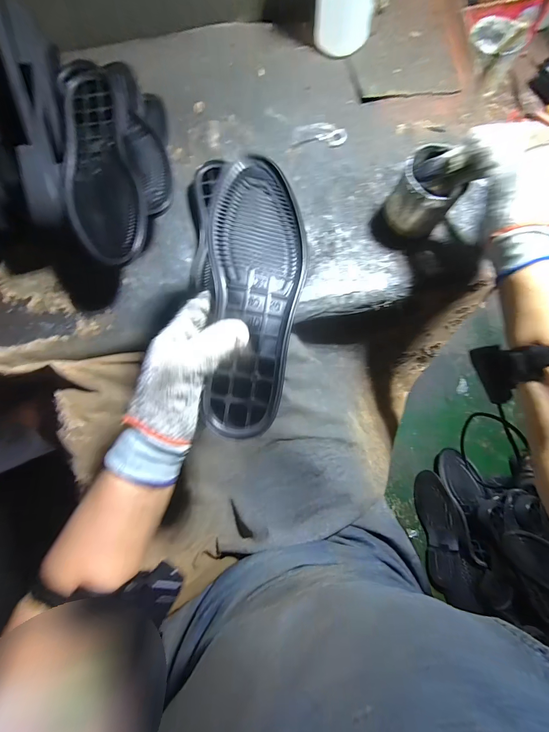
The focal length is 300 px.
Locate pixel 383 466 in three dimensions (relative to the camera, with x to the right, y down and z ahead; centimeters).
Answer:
(18.0, 16.5, 49.6)

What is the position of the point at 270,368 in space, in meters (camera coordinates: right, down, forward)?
(-0.003, 0.002, 0.271)

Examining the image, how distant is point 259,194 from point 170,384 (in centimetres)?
21.3

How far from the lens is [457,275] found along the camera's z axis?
0.455 m

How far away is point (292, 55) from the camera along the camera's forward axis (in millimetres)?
558

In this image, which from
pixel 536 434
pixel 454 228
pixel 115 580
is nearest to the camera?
pixel 115 580

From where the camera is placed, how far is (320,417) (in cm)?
46.3

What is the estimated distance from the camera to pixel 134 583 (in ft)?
0.877

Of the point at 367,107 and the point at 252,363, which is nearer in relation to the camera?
the point at 252,363

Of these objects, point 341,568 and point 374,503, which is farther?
point 374,503

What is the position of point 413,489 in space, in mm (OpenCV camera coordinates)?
(422, 376, 915)

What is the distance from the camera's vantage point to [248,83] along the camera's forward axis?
535 mm

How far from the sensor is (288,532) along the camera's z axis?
1.360 ft

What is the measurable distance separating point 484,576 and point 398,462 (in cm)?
33.4

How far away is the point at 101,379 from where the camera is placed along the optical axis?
43.0 centimetres

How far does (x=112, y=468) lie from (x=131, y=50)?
653mm

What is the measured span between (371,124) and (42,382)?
0.675 m

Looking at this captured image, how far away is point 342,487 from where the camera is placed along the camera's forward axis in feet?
1.367

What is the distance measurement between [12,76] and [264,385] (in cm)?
46.6

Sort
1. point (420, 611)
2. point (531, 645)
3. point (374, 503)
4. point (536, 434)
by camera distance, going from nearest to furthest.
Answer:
point (531, 645) < point (420, 611) < point (536, 434) < point (374, 503)

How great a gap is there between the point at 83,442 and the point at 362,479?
1.312 feet

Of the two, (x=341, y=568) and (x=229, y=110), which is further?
(x=229, y=110)

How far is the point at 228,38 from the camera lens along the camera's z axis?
540mm
